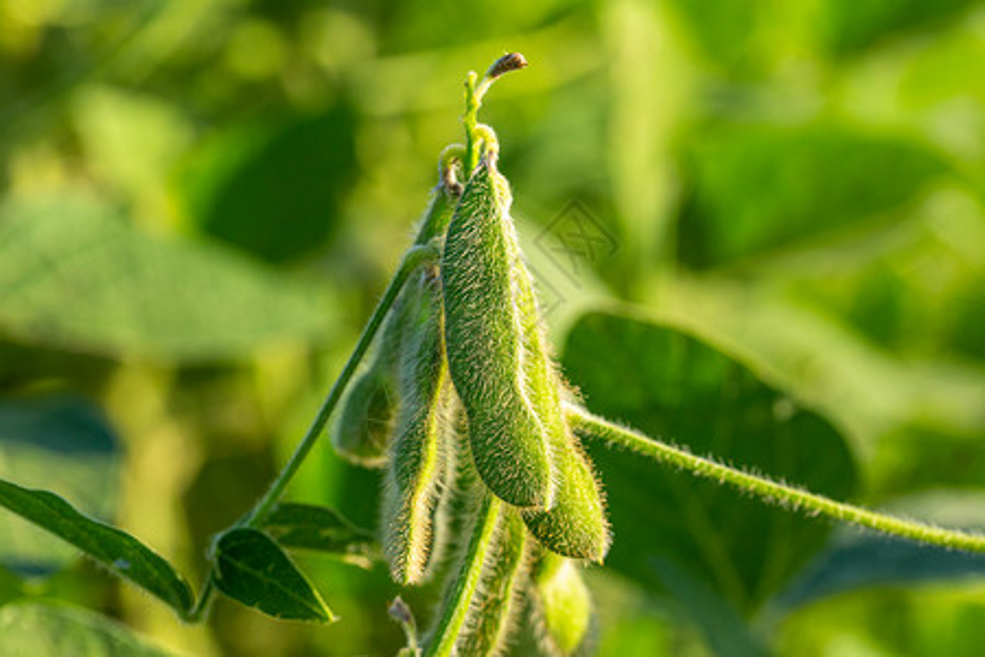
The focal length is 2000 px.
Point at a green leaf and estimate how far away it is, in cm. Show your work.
Pixel: (703, 425)
Edge pixels: (589, 314), (791, 574)
Size in the image = sqrt((791 - 589)**2 + (574 - 314)**2) = 329 px
Actual size ~ 5.7 cm
Distance = focal length * actual size / size in the image = 2000 * 5.7 / 329 = 34.7 cm
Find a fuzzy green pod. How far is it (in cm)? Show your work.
Pixel: (491, 342)
Edge pixels: (478, 167), (517, 504)
Size in the image = sqrt((517 - 478)**2 + (504 - 167)**2) = 339 px
Actual size ~ 4.4 cm
Distance = focal length * actual size / size in the image = 2000 * 4.4 / 339 = 26.0 cm
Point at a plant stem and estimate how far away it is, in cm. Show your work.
Pixel: (325, 410)
Edge pixels: (193, 620), (425, 248)
Size in the image = sqrt((425 - 193)**2 + (620 - 248)**2) = 438 px
Actual size ~ 6.0 cm
Distance = focal length * actual size / size in the image = 2000 * 6.0 / 438 = 27.4 cm
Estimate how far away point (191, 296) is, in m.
0.451
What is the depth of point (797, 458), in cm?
34.9
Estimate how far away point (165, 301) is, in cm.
44.5
